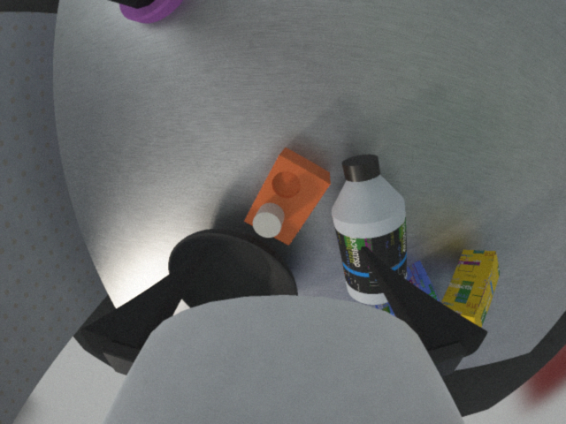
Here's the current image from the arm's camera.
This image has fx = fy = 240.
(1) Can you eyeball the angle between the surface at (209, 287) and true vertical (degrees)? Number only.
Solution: 49
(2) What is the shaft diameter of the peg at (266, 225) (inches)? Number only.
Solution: 0.9
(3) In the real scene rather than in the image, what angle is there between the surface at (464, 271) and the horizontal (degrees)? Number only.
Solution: 90
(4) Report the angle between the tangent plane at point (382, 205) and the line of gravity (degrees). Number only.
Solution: 49
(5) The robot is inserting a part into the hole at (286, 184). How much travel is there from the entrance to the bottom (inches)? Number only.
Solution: 0.2
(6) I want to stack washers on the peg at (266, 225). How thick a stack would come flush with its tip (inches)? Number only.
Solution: 0.7
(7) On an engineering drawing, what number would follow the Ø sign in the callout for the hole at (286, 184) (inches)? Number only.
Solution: 0.9
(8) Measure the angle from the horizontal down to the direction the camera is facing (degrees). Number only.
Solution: 62
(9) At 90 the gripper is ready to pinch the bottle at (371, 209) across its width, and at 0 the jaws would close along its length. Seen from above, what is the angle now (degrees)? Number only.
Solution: 73
